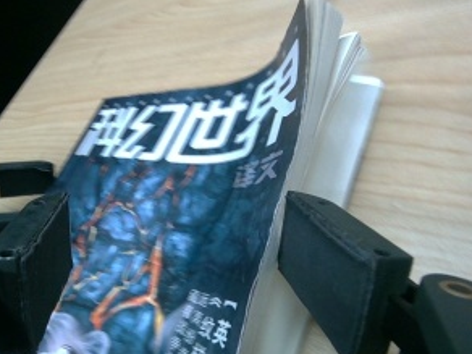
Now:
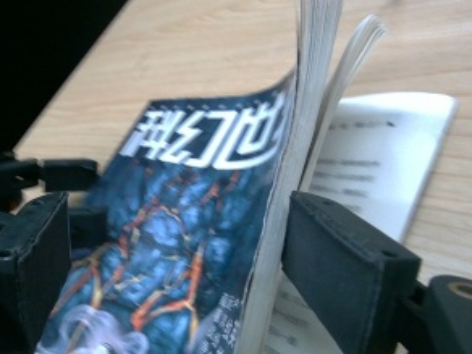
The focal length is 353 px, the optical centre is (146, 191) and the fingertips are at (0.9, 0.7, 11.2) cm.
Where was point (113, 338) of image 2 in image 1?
[74, 339]
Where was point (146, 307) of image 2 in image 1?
[105, 305]
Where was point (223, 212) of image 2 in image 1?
[180, 207]
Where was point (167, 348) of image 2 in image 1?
[130, 344]
